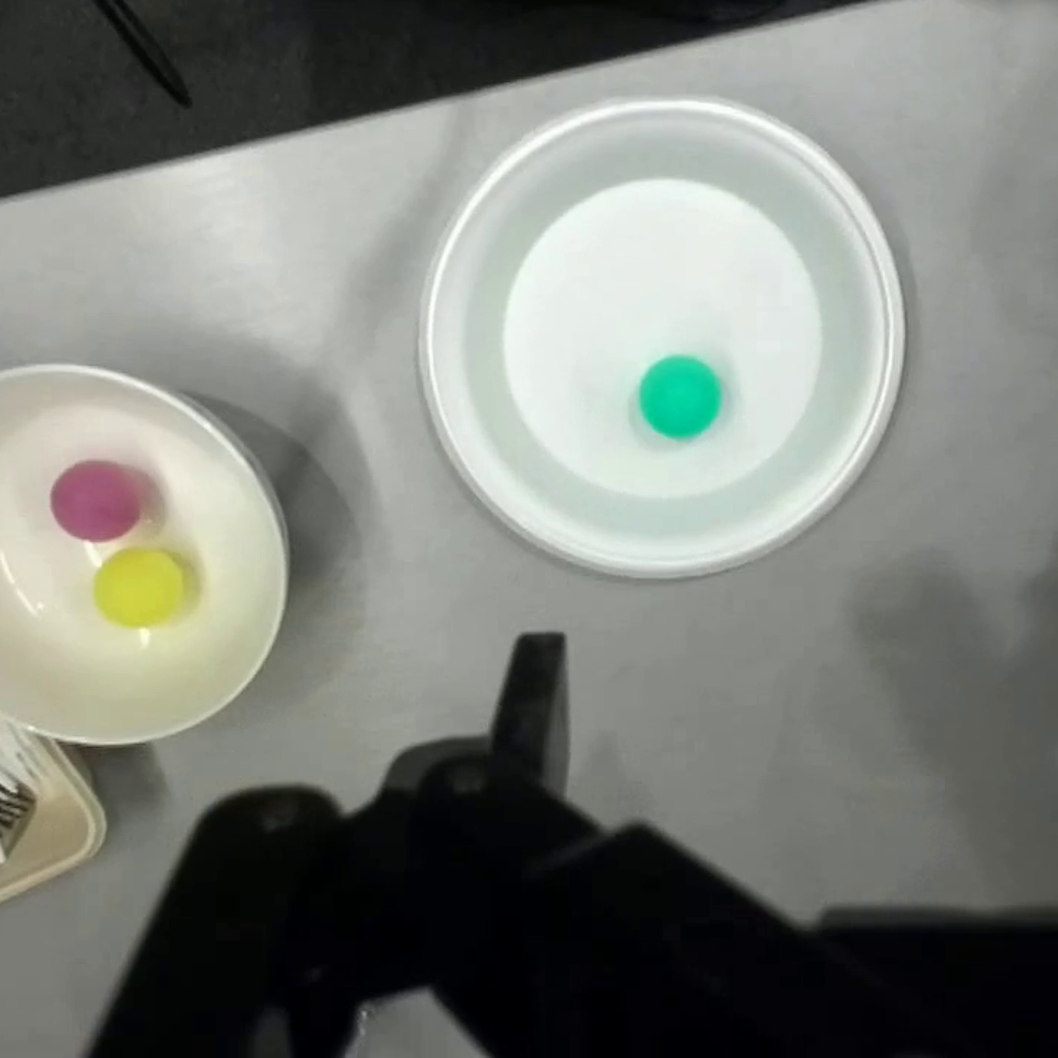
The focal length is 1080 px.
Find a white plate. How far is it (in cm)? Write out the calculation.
Position in the image: (476, 472)
Edges: (419, 337), (905, 337)
Size in pixels = 905 - 419 = 486 px
Actual size ≈ 22.5 cm
Distance = focal length × actual size / size in pixels = 1080 × 22.5 / 486 = 50.0 cm
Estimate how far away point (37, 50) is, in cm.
119.0
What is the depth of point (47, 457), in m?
0.52
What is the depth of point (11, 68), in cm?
119.4
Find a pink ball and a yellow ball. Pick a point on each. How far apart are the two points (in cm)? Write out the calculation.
Pink ball: pixel (97, 498), depth ≈ 50.1 cm
Yellow ball: pixel (140, 588), depth ≈ 51.7 cm
Offset in the image plane ≈ 4.4 cm
Depth offset = 51.7 - 50.1 = 1.6 cm
Total distance = √(offset in the image plane² + depth offset²) = √(4.4² + 1.6²) = 4.7 cm
